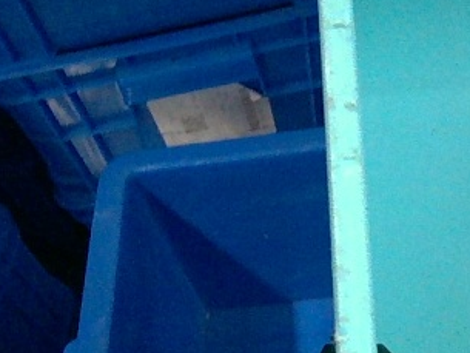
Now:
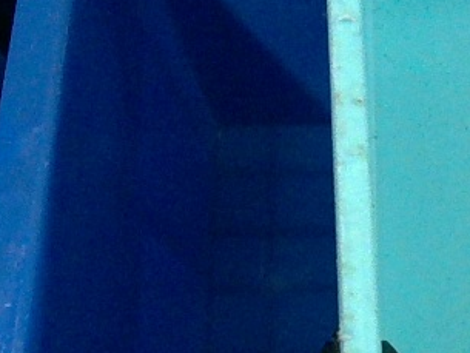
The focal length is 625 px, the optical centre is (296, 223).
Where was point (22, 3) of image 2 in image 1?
[90, 253]
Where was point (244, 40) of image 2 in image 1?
[220, 255]
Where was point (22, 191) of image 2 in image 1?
out of view
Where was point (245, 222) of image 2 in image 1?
out of view
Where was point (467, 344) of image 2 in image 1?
out of view
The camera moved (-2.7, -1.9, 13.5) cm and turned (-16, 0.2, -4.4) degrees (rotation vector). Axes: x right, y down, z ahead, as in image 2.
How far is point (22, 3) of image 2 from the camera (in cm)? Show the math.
Match in image 1: (90, 253)
Lens distortion: small
With the camera's turn undone = (90, 253) rotated by (16, -0.2, 4.4) degrees = (87, 59)
Shift in x = 87 - 22 = 65 px
Pixels from centre = 87 - 296 = -209 px
Depth = (focal length * move right - pixels from centre * move ahead) / shift = (625 * (-2.7) - (-209) * 13.5) / 65 = (-1687.5 - (-2821.5)) / 65 = 1134 / 65 = 17.4 cm
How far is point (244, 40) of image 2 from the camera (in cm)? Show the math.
Match in image 1: (220, 255)
Lens distortion: small
With the camera's turn undone = (220, 255) rotated by (16, -0.2, 4.4) degrees = (220, 72)
Shift in y = 72 - 40 = 32 px
Pixels from centre = 72 - 223 = -151 px
Depth = (focal length * move down - pixels from centre * move ahead) / shift = (625 * (-1.9) - (-151) * 13.5) / 32 = (-1187.5 - (-2038.5)) / 32 = 851 / 32 = 26.6 cm
